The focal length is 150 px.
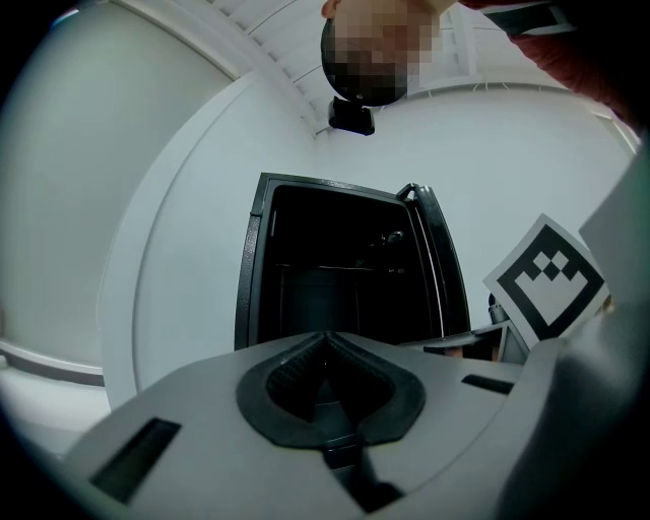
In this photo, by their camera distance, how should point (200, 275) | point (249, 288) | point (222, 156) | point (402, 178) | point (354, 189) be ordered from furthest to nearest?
point (402, 178)
point (222, 156)
point (200, 275)
point (354, 189)
point (249, 288)

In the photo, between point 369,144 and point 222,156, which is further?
point 369,144

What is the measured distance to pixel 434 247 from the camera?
0.906 ft

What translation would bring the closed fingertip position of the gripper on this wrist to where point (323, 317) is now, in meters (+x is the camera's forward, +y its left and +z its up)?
(0.408, 0.009, -0.155)

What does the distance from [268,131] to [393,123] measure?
1283mm

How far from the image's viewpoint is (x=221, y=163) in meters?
0.54

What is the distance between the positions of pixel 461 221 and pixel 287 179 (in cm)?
107.3

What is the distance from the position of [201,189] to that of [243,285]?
0.51m

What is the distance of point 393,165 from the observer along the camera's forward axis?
43.45 inches

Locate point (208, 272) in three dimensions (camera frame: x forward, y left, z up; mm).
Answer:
(463, 402, -51)

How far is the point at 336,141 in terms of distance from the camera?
59.32 inches

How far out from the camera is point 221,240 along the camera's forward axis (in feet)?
1.72

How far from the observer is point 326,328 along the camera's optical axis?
50.7 cm

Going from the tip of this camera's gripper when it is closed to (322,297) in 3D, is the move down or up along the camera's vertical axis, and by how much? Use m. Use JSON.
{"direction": "down", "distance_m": 0.087}

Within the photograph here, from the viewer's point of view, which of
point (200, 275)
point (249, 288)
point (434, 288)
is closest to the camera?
point (249, 288)

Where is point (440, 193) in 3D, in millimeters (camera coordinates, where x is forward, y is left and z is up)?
(878, -818, 456)

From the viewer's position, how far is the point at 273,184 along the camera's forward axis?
293 millimetres

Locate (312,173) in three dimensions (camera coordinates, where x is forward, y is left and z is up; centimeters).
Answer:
(122.9, 9.9, 74.0)

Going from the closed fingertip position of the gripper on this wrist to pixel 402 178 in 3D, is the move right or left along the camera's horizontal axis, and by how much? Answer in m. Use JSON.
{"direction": "right", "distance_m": 0.609}

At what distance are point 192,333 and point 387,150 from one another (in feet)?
5.76

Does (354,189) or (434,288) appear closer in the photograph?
(434,288)

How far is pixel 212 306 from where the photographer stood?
1.471ft

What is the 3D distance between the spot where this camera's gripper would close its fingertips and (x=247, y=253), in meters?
0.20

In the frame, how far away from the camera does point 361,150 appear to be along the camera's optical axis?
1309 mm

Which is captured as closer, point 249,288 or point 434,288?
point 249,288

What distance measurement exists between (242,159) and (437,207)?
0.83 meters

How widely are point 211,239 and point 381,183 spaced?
1204 millimetres
